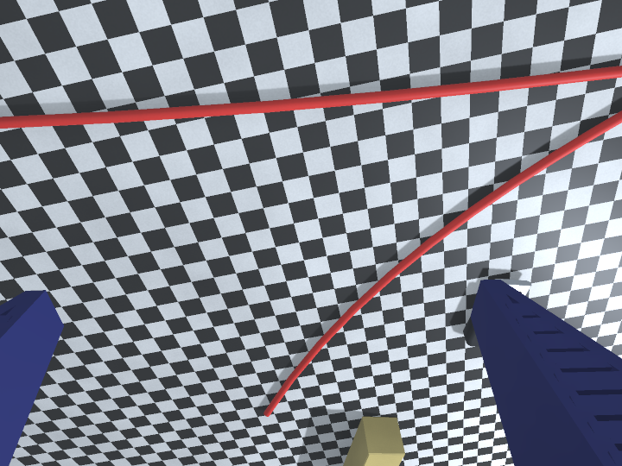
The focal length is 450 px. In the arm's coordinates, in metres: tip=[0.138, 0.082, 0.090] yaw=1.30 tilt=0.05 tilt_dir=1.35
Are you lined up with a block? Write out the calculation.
Block: at (376, 443)
Spot straight below the gripper: (269, 119)
Error right in the image ≈ 0.055 m
Error up in the image ≈ -0.217 m
Image right, in the arm's axes = (cos(yaw), sin(yaw)) = (cos(1.30), sin(1.30)) = (0.267, 0.964)
Image up, in the arm's axes = (-sin(yaw), cos(yaw)) = (-0.964, 0.267)
Move = error right × image right + error up × image up = 0.055 × (0.267, 0.964) + (-0.217) × (-0.964, 0.267) = (0.224, -0.005) m
Target = tip + move = (0.138, 0.082) + (0.224, -0.005) = (0.362, 0.077) m
Length of the move = √(0.224² + (-0.005)²) = 0.224 m
Lined up (within 0.02 m)? 0.224 ≥ 0.02, so no
